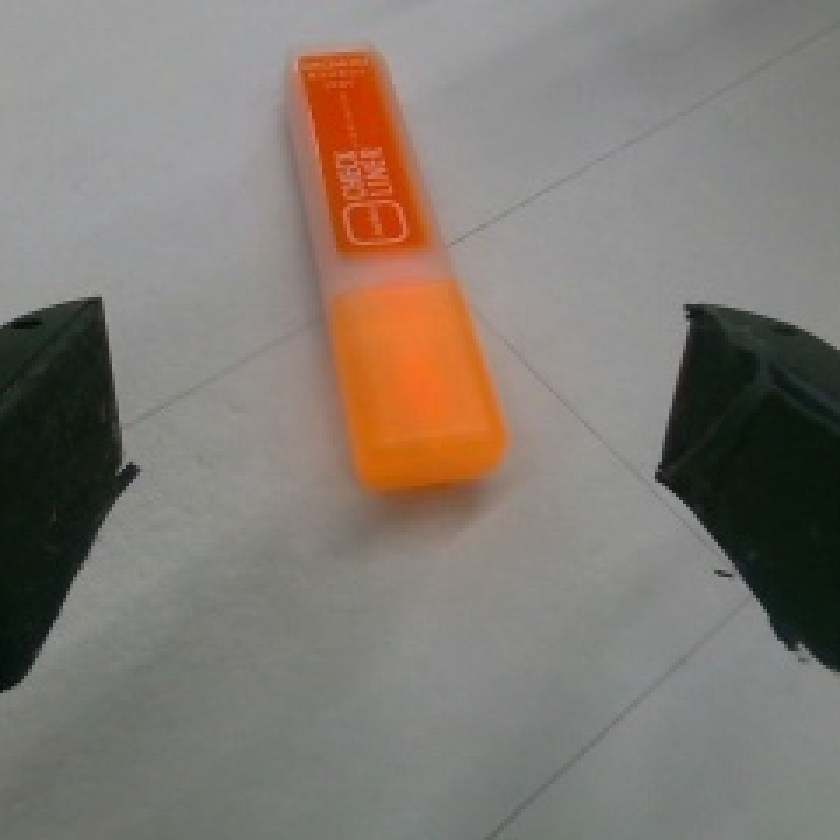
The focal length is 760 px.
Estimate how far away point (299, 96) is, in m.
0.171
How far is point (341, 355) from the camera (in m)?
0.136
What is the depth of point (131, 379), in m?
0.150
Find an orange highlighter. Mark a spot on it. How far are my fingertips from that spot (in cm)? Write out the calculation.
Where the fingertips would meet: at (376, 387), depth ~ 10.8 cm
Orange highlighter: at (428, 432), depth ~ 12.6 cm
Forward = object depth - fingertip depth = 12.6 - 10.8 = 1.8 cm
Right of the fingertips ~ 0.9 cm
Down from the fingertips ~ 0.7 cm
Distance = sqrt(forward**2 + right**2 + down**2) = sqrt(1.8**2 + 0.9**2 + 0.7**2) = 2.1 cm
